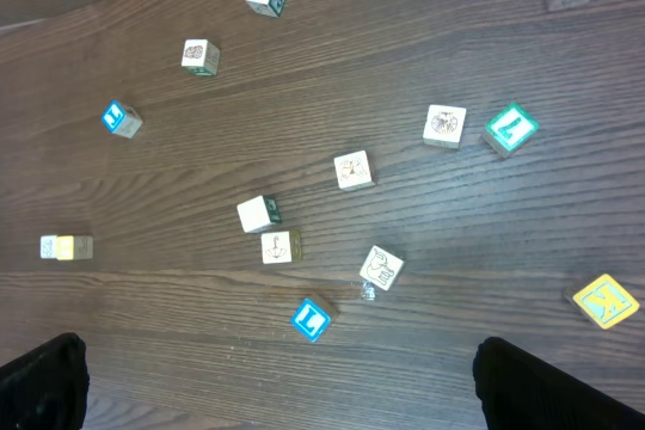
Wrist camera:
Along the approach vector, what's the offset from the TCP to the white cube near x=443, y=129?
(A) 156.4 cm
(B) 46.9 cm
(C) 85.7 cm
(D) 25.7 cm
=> D
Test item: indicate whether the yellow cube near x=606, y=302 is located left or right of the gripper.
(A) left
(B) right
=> B
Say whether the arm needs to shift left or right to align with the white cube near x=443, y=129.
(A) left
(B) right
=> B
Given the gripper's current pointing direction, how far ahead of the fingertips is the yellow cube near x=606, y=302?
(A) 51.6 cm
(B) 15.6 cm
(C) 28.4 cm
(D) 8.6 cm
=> B
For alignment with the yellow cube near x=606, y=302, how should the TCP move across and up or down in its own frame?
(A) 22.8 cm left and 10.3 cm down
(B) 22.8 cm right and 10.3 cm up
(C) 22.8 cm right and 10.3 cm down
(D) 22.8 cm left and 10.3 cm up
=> C
